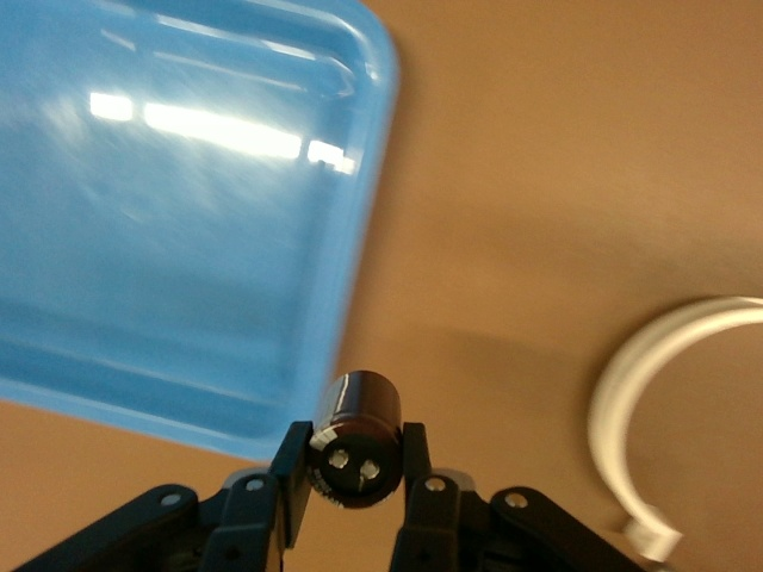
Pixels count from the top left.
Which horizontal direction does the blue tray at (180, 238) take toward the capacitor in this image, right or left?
right
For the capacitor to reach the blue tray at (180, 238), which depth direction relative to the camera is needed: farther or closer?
farther
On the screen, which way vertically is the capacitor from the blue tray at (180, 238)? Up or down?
down
